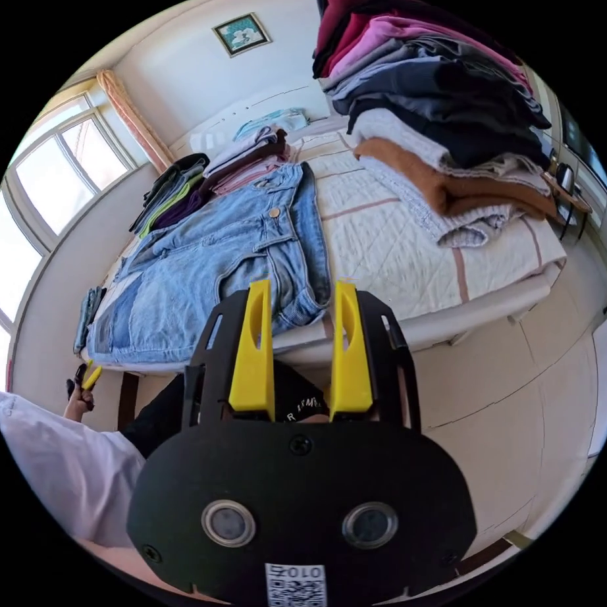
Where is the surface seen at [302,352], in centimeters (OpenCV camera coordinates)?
(-0.2, 8.7, 32.0)

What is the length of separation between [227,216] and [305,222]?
224 mm

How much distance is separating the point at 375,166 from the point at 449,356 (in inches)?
32.80

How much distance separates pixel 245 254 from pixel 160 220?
0.746m

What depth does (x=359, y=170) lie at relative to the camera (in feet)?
1.335

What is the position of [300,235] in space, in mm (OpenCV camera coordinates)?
(-5, -115, 301)

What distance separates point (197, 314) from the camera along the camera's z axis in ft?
1.025

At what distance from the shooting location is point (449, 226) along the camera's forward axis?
0.630ft

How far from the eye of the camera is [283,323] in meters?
0.251

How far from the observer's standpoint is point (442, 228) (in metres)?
0.198

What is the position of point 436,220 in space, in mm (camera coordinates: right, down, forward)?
(184, -115, 202)

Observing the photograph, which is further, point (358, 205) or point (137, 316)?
point (137, 316)

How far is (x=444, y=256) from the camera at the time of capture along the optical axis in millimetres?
213

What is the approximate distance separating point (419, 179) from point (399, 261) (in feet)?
0.394

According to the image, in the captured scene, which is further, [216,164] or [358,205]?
[216,164]

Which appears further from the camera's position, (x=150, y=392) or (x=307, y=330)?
(x=150, y=392)

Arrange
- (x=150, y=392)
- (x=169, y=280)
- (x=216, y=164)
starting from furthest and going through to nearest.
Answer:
(x=150, y=392) → (x=216, y=164) → (x=169, y=280)

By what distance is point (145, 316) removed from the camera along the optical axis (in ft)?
1.238

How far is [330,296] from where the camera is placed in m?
0.253

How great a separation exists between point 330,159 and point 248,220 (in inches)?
15.68

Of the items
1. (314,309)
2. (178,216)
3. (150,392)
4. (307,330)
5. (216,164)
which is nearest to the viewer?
(314,309)

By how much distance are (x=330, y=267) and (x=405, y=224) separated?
0.140m

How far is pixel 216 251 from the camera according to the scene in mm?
340
